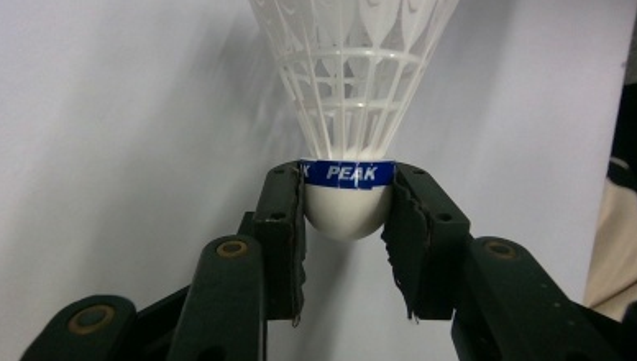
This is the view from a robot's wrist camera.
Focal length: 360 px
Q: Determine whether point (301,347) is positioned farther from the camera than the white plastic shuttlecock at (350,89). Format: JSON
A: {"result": true}
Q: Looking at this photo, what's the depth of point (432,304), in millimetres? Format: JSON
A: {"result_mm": 79}
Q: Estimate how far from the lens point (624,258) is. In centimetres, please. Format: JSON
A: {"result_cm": 20.4}
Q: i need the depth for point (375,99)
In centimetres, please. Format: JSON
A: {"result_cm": 7.2}
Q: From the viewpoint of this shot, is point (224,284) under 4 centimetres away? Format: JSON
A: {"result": false}
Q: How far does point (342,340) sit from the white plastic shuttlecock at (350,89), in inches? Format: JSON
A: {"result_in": 3.7}
